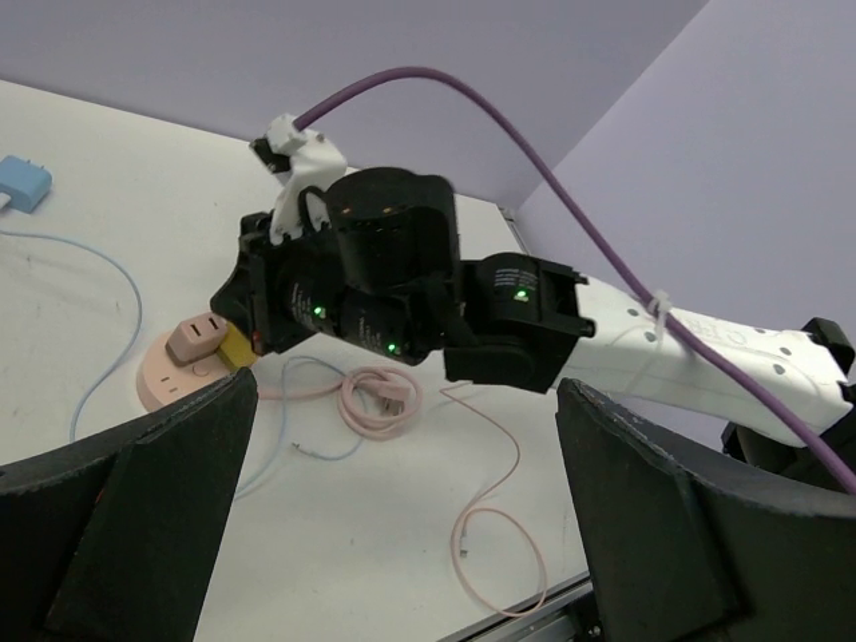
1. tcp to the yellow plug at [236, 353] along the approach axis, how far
0.209 m
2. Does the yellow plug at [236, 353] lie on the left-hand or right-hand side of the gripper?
Left
